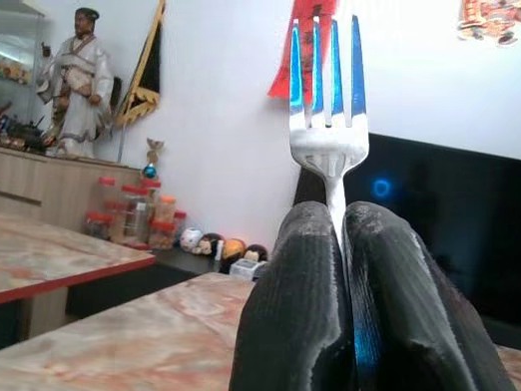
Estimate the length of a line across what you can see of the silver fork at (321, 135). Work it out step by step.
Physical size ≈ 2.3 cm
Edges: (289, 136), (367, 134)
Apparent size = √((367 − 289)² + (136 − 134)²) = 78 px
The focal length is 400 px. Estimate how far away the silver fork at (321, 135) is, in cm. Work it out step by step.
Depth = focal length × physical size ÷ apparent size = 400 × 2.3 ÷ 78 = 11.8 cm
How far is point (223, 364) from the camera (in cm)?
51.3
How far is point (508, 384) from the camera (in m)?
0.062
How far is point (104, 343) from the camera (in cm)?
50.4
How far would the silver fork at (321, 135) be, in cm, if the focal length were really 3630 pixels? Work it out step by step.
Depth = focal length × physical size ÷ apparent size = 3630 × 2.3 ÷ 78 = 107.0 cm
